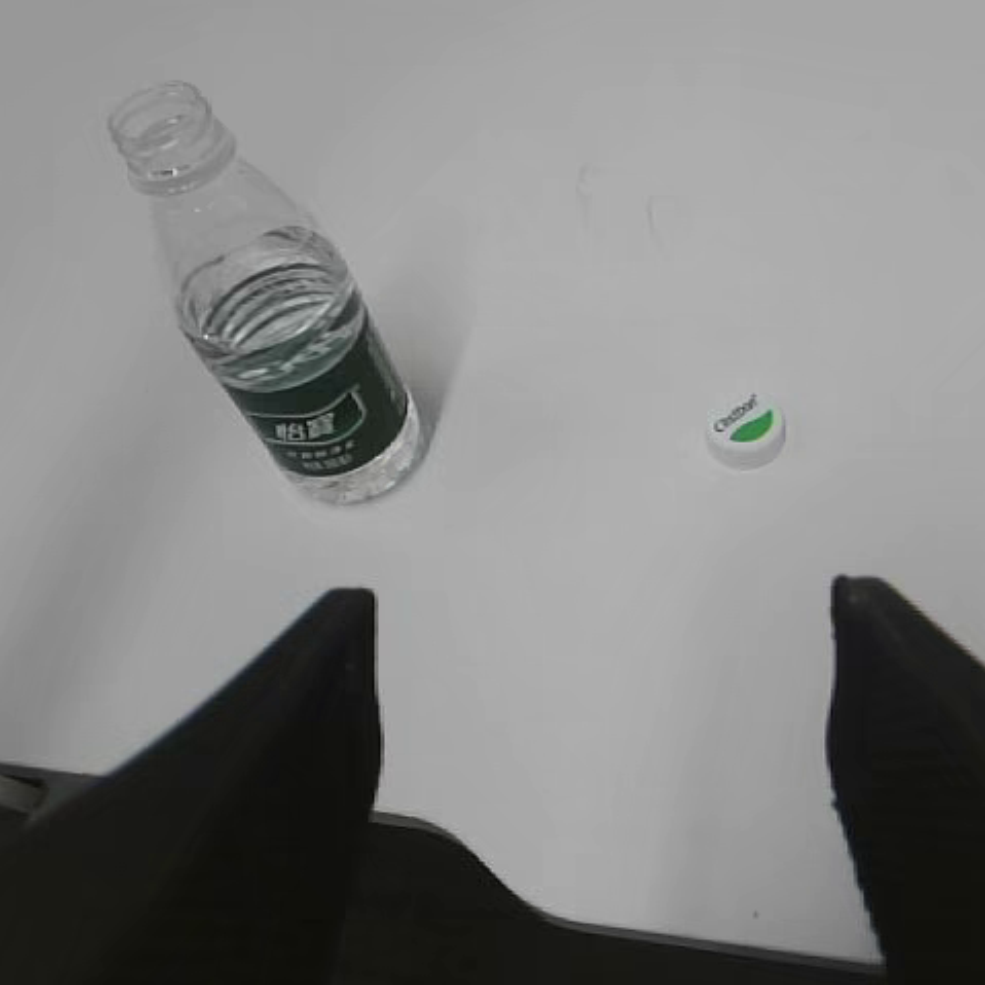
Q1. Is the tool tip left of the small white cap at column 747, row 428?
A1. yes

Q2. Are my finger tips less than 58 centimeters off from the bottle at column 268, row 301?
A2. yes

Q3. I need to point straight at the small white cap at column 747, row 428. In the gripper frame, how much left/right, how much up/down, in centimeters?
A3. Right: 6.0 centimeters, down: 7.9 centimeters.

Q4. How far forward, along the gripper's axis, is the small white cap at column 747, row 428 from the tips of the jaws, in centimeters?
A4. Roughly 25.7 centimeters.

